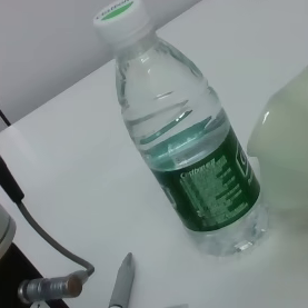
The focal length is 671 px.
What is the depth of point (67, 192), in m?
0.62
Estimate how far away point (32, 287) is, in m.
0.29
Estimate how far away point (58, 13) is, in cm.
81.6
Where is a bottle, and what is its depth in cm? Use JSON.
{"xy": [185, 142], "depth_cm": 40.4}
